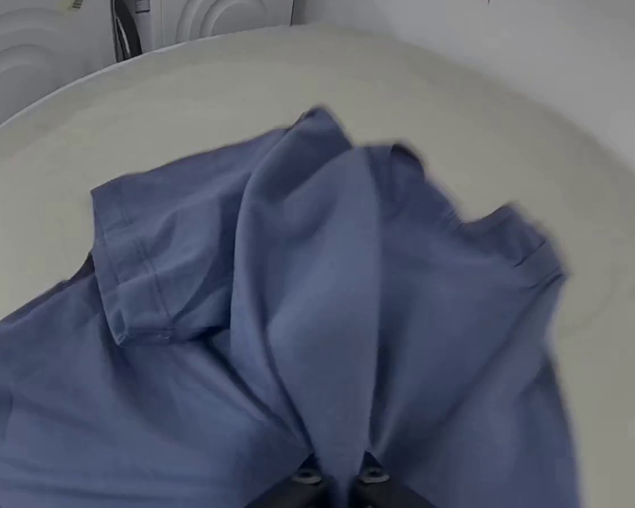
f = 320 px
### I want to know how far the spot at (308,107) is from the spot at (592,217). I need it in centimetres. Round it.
about 35 cm

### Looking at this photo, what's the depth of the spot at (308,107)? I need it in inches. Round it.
about 13 in

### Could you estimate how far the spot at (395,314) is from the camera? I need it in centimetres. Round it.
about 16 cm

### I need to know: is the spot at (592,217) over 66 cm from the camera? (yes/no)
no

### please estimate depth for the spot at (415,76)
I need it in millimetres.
about 525 mm

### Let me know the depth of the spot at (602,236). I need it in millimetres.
about 275 mm

